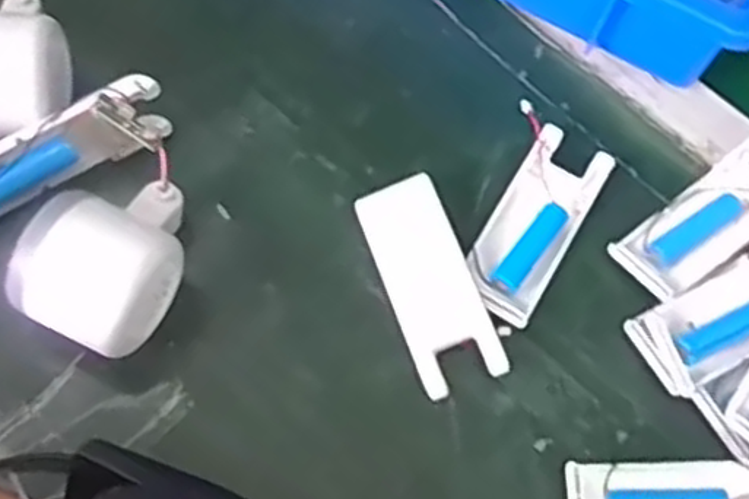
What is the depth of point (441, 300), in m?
0.414
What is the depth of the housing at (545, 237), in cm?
43.8
